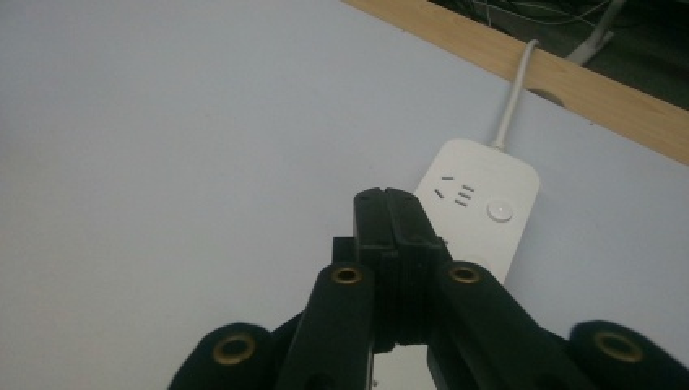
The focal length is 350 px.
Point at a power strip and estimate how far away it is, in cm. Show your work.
Position in the image: (476, 190)
Opposite edges: (424, 178), (524, 228)
Size in pixels = sqrt((524 - 424)^2 + (228 - 178)^2) = 112 px
Actual size ≈ 6.4 cm
Distance from the camera = focal length * actual size / size in pixels = 350 * 6.4 / 112 = 20.0 cm
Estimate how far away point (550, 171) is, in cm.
26.2
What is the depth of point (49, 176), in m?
0.268
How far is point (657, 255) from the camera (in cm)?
22.5
